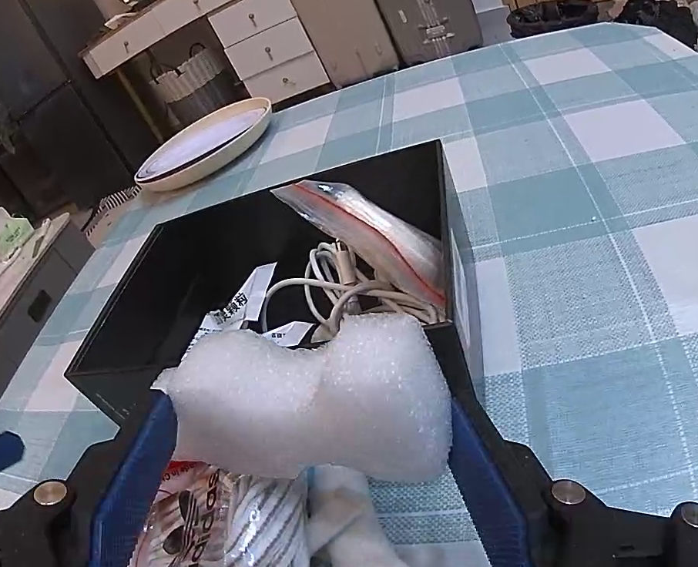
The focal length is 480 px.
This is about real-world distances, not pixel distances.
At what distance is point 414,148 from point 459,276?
0.263ft

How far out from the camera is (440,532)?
0.156 m

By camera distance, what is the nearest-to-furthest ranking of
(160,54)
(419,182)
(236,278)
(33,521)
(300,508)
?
(33,521)
(300,508)
(419,182)
(236,278)
(160,54)

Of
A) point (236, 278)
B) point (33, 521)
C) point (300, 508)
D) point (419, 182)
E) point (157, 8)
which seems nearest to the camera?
point (33, 521)

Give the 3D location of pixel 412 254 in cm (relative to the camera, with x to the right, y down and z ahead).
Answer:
(2.3, -1.0, 17.2)

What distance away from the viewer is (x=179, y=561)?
139 mm

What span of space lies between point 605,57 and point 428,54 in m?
1.441

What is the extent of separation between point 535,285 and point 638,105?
21.3cm

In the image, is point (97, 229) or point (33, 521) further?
point (97, 229)

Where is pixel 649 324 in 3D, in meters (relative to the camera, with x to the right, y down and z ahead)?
(0.136, 0.018, 0.182)

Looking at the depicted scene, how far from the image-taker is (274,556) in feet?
0.402

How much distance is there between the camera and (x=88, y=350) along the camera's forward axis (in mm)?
201

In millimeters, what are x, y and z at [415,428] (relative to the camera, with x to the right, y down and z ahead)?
(15, 31, 97)

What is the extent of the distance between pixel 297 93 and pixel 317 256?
181.8 cm

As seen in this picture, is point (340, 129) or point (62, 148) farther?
point (62, 148)

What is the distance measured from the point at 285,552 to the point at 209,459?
38 millimetres

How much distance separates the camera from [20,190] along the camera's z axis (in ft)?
7.778

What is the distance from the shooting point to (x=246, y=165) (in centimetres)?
49.4

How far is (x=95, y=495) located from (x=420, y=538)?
0.422ft

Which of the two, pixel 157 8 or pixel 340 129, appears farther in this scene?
pixel 157 8

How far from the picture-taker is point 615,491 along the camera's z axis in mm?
139

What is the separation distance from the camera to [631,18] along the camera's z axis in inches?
53.04

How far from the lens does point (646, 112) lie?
0.296 metres
